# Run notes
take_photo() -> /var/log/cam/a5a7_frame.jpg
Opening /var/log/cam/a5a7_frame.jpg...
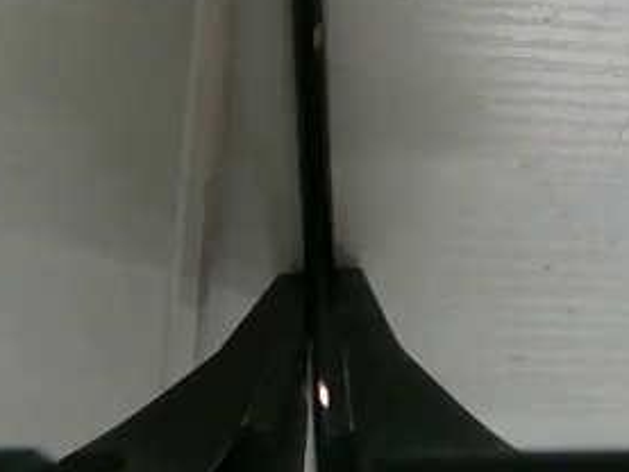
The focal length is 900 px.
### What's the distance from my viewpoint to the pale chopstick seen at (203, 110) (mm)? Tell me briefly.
Approximately 127 millimetres.

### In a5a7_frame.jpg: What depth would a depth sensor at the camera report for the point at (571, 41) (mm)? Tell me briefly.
Roughly 119 millimetres from the viewpoint.

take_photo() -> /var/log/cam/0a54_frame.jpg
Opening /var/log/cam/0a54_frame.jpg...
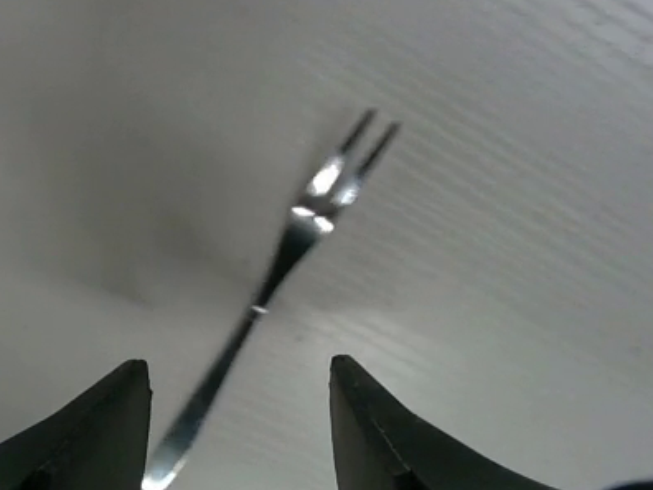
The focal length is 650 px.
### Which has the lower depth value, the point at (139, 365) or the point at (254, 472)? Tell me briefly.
That would be the point at (139, 365).

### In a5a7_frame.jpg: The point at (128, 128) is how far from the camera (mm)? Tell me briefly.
Its depth is about 130 millimetres.

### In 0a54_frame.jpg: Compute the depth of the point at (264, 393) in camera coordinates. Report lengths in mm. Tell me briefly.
The camera is 176 millimetres from the point at (264, 393).

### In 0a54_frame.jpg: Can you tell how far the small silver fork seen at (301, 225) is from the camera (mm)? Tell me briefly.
158 millimetres.

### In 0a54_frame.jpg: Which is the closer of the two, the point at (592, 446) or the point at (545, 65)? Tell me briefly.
It's the point at (545, 65).

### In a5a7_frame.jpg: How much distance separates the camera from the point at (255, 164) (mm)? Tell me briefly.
Looks like 134 millimetres.

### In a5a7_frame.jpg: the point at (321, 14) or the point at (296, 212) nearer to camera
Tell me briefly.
the point at (321, 14)

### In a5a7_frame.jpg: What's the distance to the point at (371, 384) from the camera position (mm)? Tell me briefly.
95 millimetres from the camera.

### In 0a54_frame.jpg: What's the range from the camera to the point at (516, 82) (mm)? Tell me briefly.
Approximately 148 millimetres.

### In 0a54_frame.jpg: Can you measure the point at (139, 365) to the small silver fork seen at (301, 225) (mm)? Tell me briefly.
The distance is about 51 millimetres.

